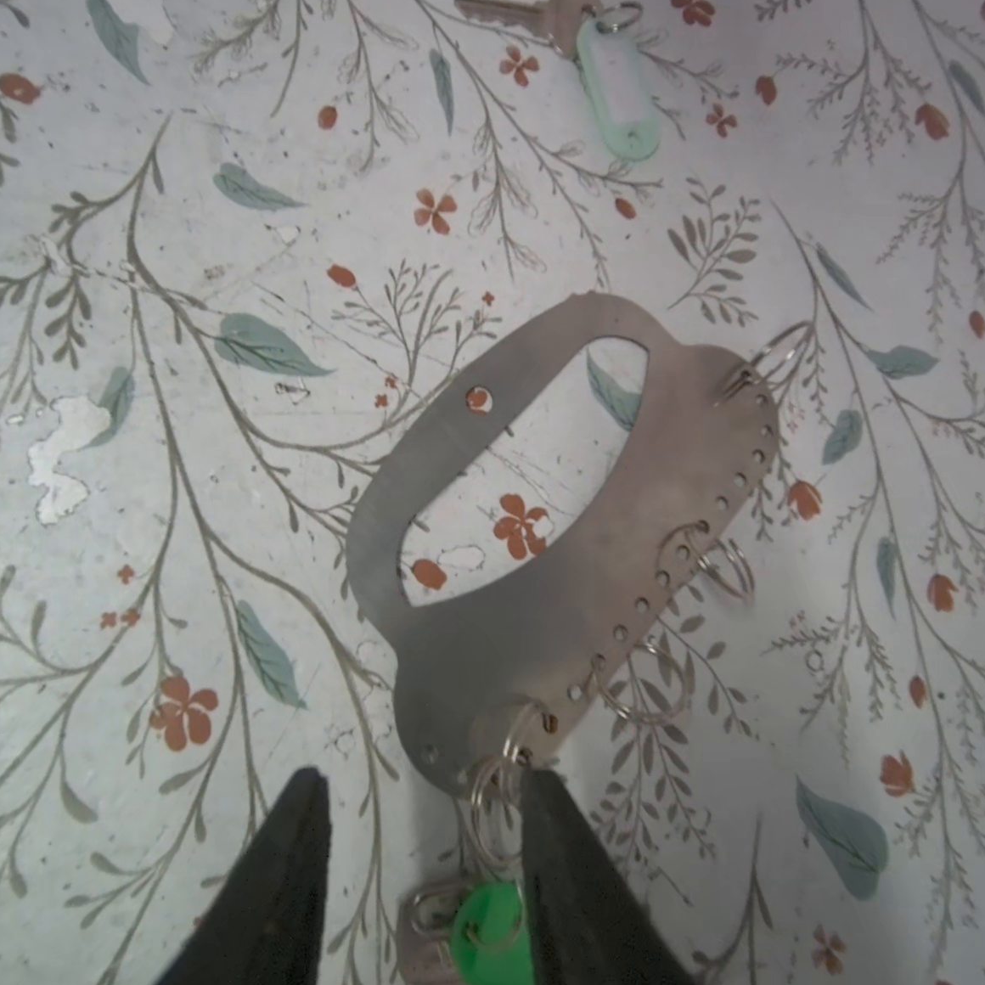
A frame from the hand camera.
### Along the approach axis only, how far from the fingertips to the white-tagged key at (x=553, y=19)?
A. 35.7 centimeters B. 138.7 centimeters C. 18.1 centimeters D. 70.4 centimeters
C

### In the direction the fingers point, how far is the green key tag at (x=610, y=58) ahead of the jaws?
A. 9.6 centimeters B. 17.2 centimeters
B

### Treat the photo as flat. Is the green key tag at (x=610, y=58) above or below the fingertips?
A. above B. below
A

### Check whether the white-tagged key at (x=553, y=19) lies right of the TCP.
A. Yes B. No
A

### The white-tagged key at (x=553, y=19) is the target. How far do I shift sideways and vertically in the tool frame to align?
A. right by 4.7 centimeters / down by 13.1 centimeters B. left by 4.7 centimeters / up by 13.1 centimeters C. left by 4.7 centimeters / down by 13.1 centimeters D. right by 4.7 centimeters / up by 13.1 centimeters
D

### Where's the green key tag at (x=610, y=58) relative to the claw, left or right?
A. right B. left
A

